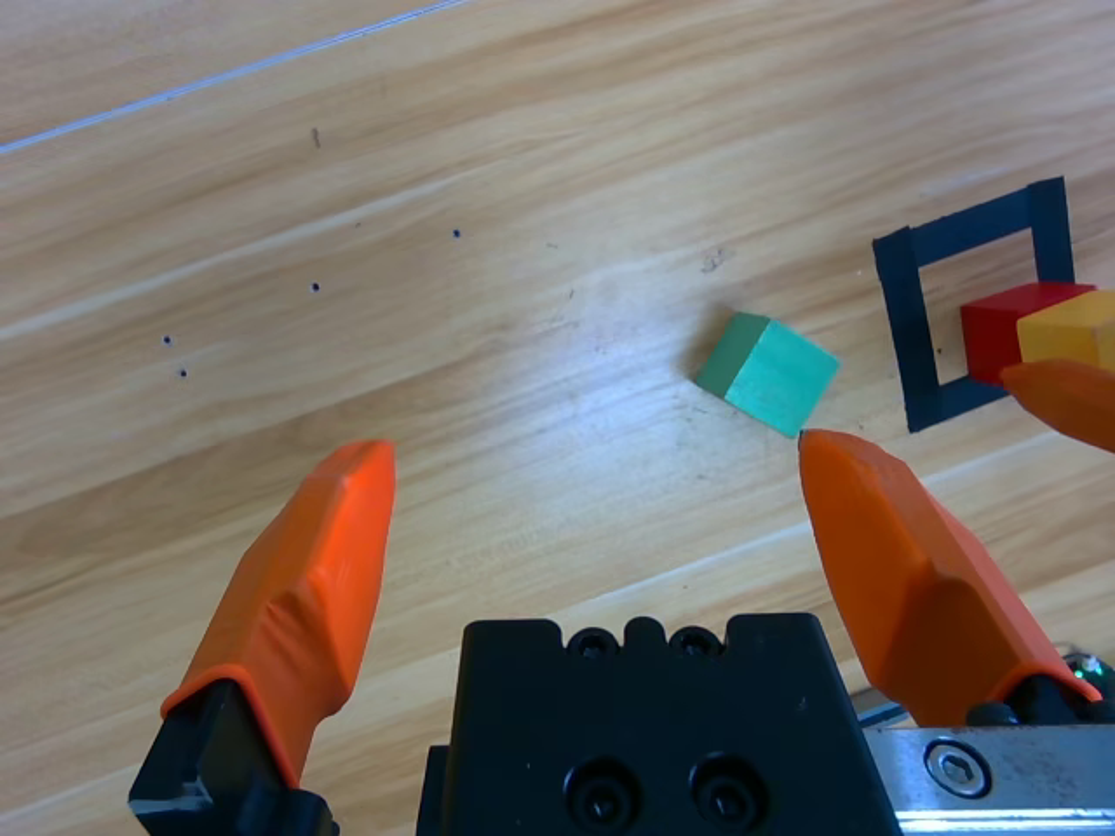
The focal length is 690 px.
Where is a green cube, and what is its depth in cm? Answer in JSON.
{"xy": [763, 366], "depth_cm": 29.5}
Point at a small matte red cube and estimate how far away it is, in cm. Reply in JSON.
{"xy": [988, 321], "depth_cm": 32.7}
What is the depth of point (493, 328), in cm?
31.8
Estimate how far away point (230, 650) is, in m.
0.084
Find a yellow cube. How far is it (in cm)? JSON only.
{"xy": [1074, 330], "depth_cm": 27.8}
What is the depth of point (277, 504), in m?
0.324
